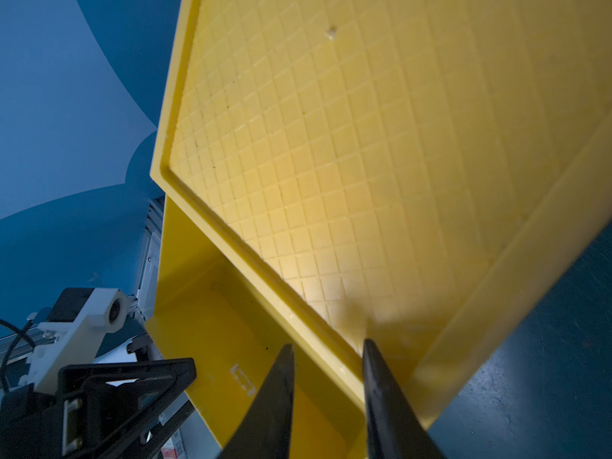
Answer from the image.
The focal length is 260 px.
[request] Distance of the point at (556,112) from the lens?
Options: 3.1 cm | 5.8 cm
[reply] 5.8 cm
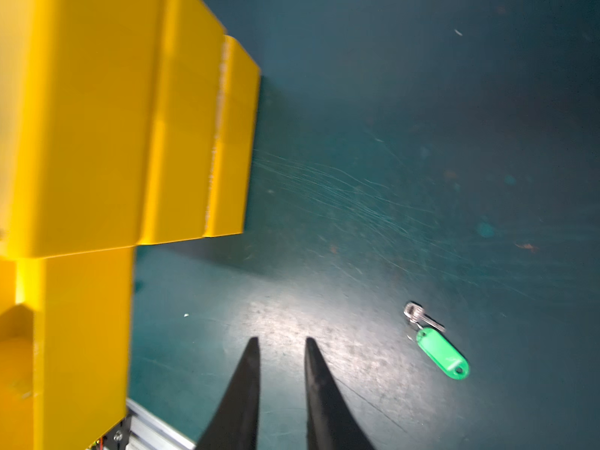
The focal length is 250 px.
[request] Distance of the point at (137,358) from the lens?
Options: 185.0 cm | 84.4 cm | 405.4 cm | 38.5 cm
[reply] 38.5 cm
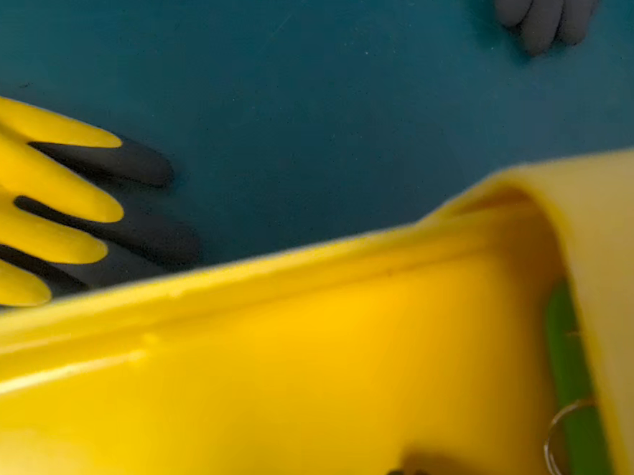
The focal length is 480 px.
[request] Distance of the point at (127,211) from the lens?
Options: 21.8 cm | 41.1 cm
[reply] 21.8 cm
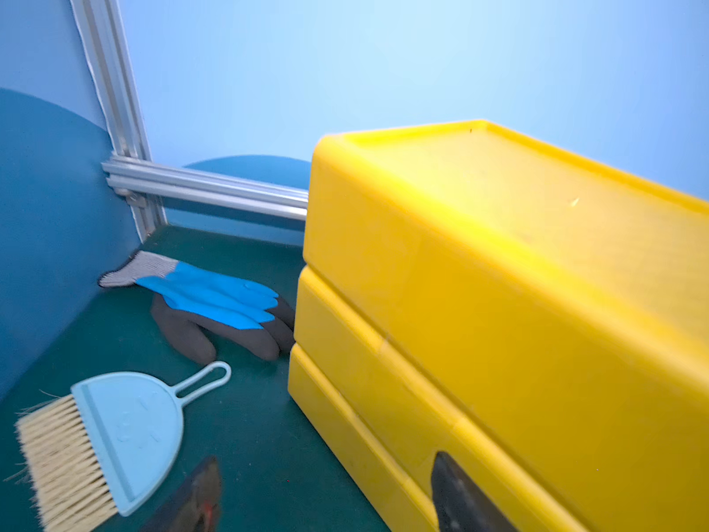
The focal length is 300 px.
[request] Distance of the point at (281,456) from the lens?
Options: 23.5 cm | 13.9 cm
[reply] 23.5 cm
